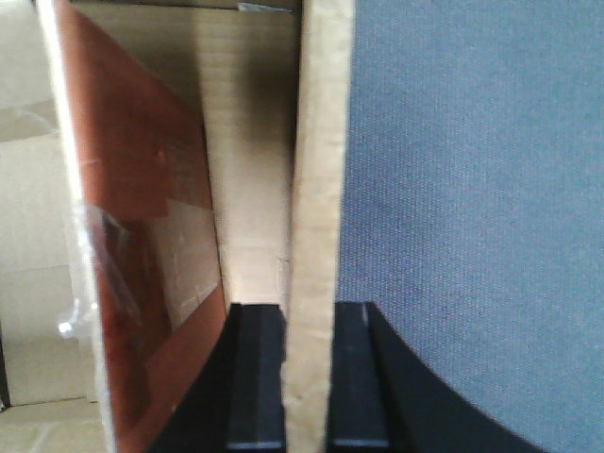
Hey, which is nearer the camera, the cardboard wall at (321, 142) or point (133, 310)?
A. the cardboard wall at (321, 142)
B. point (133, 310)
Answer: A. the cardboard wall at (321, 142)
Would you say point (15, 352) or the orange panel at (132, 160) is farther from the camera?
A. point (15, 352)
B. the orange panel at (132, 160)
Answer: A. point (15, 352)
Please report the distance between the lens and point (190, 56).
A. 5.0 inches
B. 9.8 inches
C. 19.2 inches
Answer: B. 9.8 inches
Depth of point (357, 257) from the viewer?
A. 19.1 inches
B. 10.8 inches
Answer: B. 10.8 inches
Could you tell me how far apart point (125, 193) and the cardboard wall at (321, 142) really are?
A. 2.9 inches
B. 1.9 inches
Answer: A. 2.9 inches
